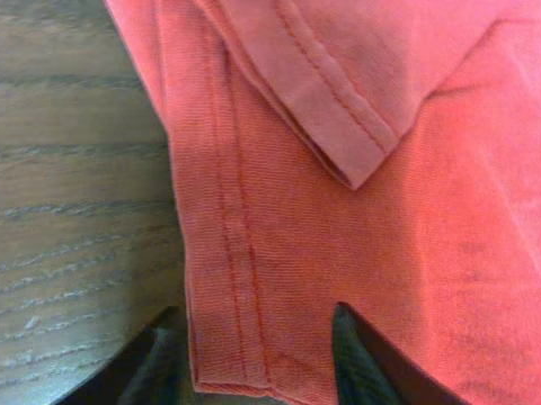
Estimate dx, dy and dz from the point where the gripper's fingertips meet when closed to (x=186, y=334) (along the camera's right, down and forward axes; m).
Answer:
(-0.018, 0.001, 0.003)

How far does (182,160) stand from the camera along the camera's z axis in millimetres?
97

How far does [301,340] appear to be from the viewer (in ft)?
0.324

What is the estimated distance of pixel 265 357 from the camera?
3.79 inches

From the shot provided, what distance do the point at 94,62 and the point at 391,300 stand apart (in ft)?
0.357

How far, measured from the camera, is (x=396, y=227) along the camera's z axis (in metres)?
0.104

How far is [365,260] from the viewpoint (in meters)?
0.103

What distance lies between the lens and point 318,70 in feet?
0.310

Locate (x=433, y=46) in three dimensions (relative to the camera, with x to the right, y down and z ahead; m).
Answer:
(0.045, -0.043, 0.103)

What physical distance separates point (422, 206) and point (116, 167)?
8.8cm

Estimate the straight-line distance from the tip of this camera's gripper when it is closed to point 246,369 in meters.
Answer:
0.010

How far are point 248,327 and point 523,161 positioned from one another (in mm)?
93

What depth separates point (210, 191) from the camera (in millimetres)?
97

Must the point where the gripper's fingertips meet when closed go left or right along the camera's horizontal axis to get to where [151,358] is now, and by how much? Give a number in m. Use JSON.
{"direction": "left", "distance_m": 0.018}

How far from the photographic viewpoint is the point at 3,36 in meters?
0.098

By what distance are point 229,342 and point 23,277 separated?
0.058 meters

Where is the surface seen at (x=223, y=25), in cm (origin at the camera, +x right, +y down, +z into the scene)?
(-1.2, -4.5, 9.2)

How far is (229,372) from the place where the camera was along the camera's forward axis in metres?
0.095

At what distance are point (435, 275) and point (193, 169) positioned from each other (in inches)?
2.96

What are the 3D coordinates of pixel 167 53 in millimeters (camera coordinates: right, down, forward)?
(-28, -40, 97)

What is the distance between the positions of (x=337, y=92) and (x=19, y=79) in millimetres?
88
